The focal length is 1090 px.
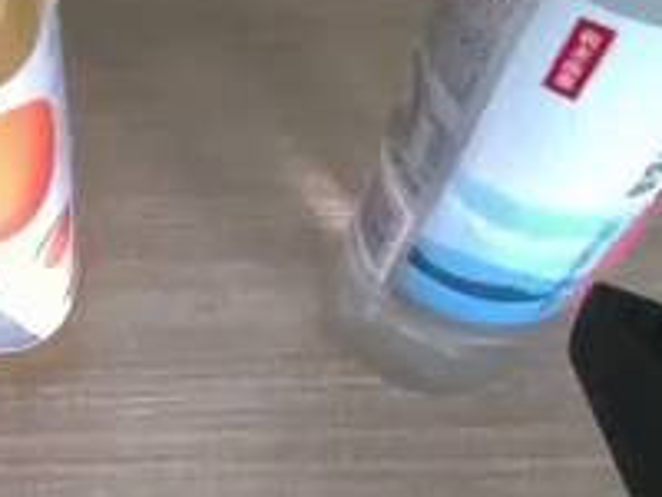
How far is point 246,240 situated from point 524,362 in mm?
81

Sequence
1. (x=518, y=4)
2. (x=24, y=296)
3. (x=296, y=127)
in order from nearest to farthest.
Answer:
(x=518, y=4)
(x=24, y=296)
(x=296, y=127)

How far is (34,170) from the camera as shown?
8.15 inches

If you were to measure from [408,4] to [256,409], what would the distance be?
14.1cm

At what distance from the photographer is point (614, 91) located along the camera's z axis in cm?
17.4

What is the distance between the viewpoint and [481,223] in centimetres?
21.1

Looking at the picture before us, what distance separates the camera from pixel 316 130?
326 millimetres

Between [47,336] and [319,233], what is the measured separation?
82 millimetres

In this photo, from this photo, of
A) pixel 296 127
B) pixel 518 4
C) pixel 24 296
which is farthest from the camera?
pixel 296 127

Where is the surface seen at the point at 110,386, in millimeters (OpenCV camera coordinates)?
(-58, 36, 278)

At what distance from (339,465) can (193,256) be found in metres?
0.070

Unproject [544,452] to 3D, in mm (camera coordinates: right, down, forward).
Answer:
(52, 53, 289)

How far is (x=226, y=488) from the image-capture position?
27.0 cm

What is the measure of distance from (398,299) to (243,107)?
0.100m

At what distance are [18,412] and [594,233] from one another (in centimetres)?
14.7

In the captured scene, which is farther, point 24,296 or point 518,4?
point 24,296

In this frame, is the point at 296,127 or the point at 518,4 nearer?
the point at 518,4

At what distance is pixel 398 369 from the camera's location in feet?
0.924

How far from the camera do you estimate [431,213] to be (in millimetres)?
217

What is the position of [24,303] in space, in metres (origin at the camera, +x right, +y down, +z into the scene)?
(-0.073, 0.012, 0.248)

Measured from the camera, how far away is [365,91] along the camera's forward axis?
0.335 m

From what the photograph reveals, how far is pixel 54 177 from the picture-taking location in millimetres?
218
